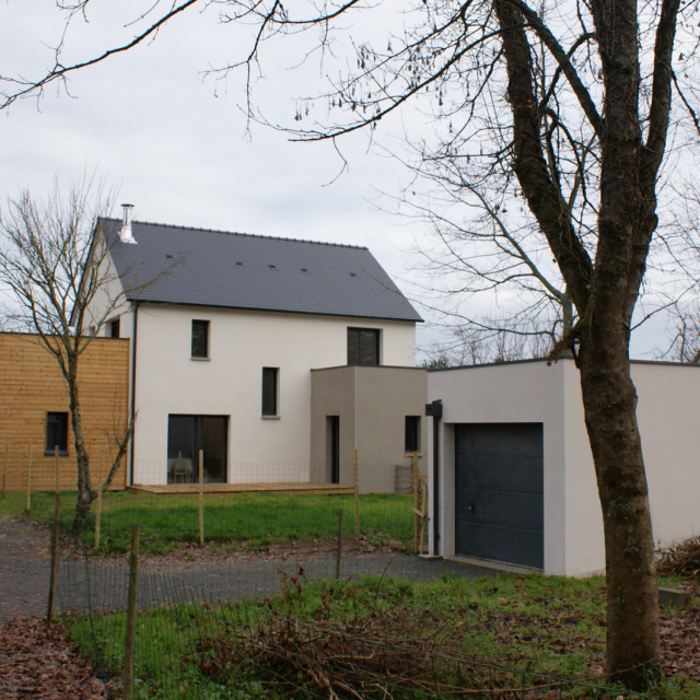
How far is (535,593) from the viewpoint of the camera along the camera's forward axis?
883 centimetres

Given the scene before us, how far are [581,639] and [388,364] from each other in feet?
65.3

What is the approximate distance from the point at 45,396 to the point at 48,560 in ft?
33.7

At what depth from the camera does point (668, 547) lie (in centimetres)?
1038

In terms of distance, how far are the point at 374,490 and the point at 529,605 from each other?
1468 centimetres

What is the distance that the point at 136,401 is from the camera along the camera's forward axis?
2248 centimetres

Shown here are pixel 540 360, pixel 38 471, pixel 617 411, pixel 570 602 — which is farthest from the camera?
pixel 38 471

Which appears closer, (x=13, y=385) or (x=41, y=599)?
(x=41, y=599)

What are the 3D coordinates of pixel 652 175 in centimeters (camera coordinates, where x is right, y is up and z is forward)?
(224, 129, 562)

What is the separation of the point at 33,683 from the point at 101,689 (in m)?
0.60

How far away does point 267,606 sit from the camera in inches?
291

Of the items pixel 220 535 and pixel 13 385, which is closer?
pixel 220 535

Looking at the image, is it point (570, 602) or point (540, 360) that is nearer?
point (570, 602)

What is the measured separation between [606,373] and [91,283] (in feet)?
36.7

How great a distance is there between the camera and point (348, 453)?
23.2m

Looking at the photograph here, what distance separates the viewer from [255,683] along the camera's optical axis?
17.4ft

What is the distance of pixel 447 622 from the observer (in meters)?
7.19

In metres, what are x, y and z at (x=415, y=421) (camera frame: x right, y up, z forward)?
(2.08, -2.29, 24.28)

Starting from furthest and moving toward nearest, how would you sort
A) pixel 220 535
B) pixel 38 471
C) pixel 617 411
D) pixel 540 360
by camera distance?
pixel 38 471 → pixel 220 535 → pixel 540 360 → pixel 617 411

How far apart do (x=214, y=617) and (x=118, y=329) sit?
749 inches

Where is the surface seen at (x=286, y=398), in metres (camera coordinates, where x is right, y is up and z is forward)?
(-2.11, -1.61, 25.06)

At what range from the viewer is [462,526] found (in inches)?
483

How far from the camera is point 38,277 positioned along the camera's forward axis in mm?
14016
